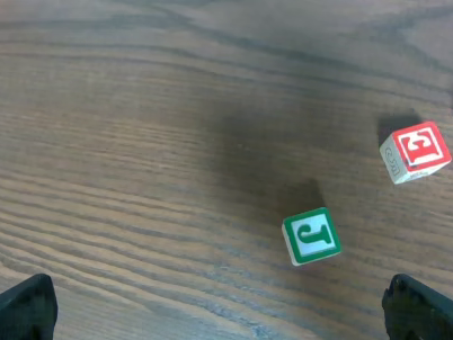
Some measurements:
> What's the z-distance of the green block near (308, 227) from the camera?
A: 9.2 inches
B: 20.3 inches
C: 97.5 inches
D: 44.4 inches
A
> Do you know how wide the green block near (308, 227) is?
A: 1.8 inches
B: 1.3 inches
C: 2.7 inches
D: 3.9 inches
B
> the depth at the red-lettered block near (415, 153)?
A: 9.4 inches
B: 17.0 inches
A
